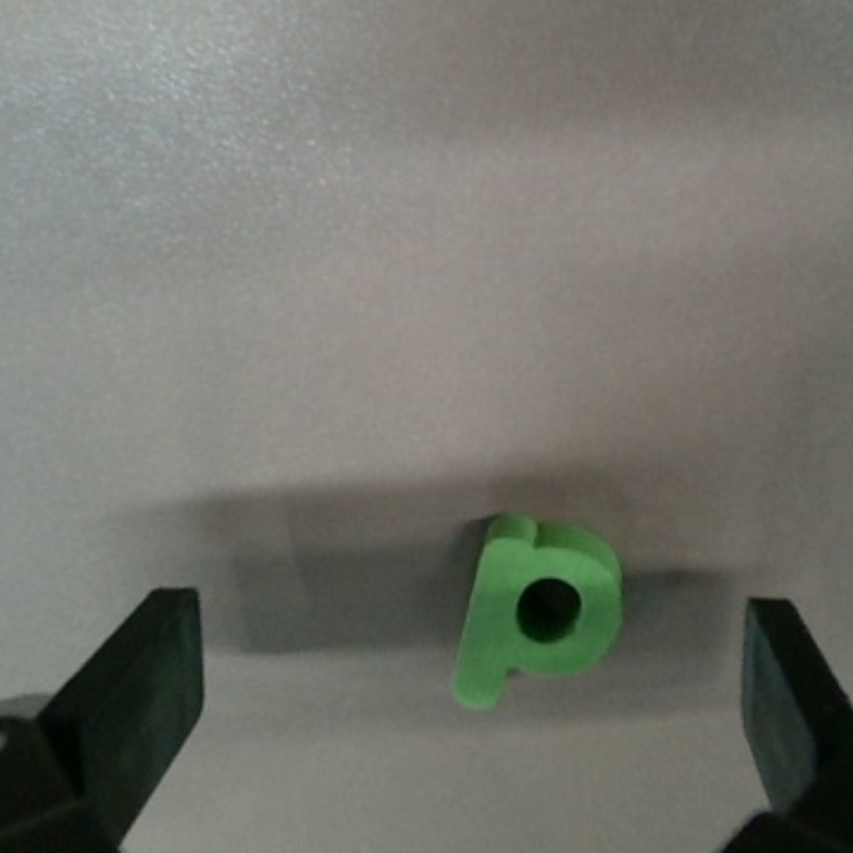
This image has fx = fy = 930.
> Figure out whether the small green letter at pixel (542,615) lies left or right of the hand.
Easy: right.
